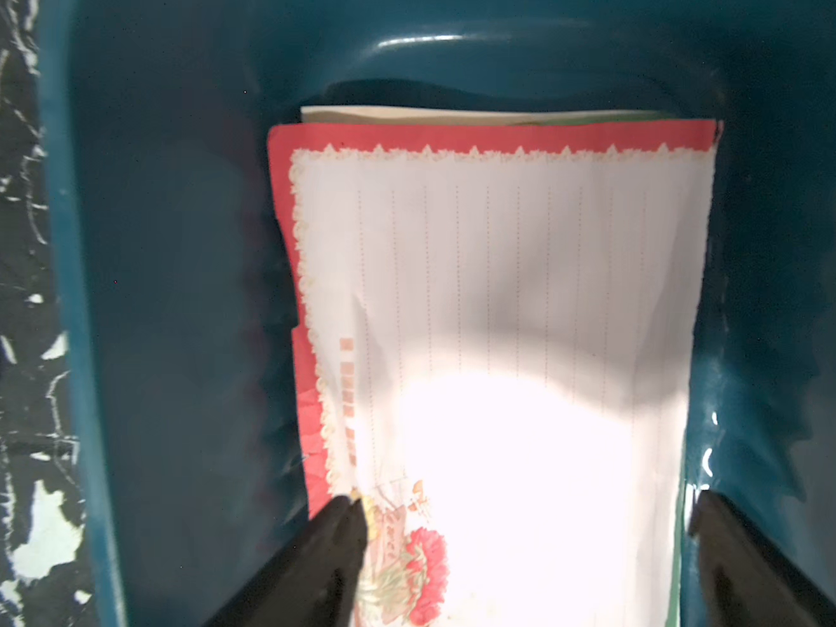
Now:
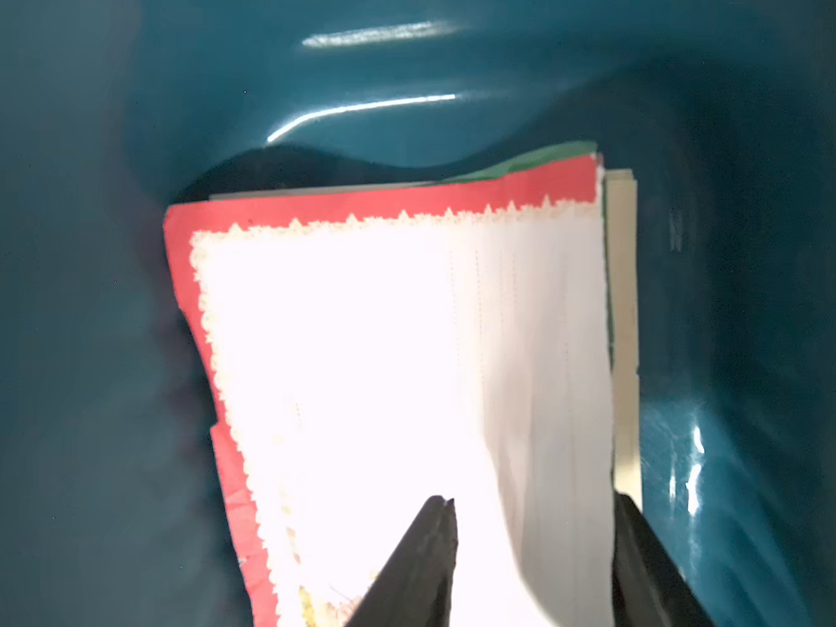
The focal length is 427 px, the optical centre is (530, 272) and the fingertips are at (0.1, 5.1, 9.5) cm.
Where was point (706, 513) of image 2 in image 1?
[722, 435]
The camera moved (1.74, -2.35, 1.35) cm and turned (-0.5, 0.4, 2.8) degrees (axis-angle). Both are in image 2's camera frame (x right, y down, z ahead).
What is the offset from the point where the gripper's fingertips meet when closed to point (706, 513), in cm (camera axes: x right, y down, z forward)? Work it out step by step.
In image 1: (722, 435)
Lens distortion: small
Corrected for the turn = (722, 435) rotated by (0.5, -0.4, -2.8) degrees = (725, 421)
Shift in y = 421 - 513 = -92 px
Pixels from centre = 421 - 272 = 149 px
Depth = (focal length * move down - pixels from centre * move ahead) / shift = (427 * (-2.35) - 149 * 1.35) / (-92) = (-1003.45 - 201.15) / (-92) = -1204.6 / (-92) = 13.1 cm
Right of the camera: about 5.4 cm
Down from the camera: about 6.9 cm
From the fingertips = (right, down, depth) - fingertips = (5.4, 6.9, 13.1) - (0.1, 5.1, 9.5) = (5.3, 1.8, 3.6) cm
Between the fingers? no
